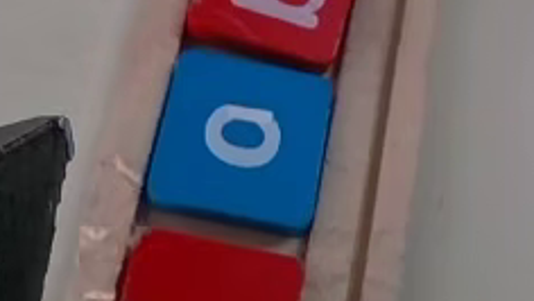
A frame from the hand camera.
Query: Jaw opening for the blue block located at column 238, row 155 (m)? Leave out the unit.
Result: 0.030
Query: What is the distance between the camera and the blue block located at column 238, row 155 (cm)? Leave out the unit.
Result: 16.5
